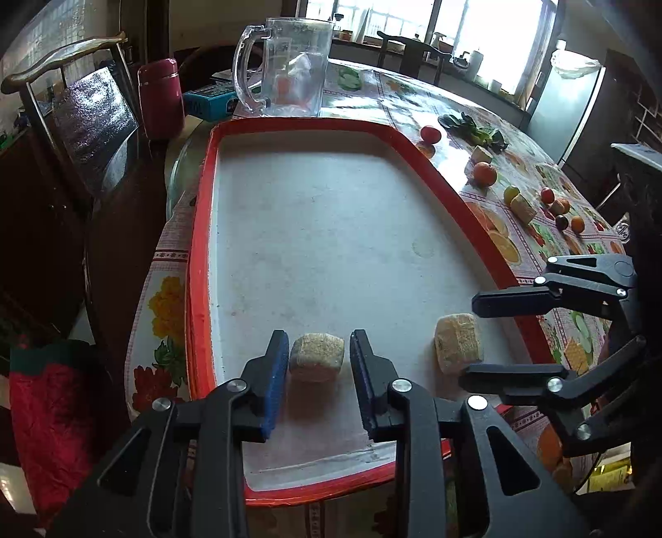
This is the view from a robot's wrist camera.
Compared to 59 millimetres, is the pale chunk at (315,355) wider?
No.
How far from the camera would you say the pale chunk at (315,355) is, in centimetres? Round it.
About 11 centimetres.
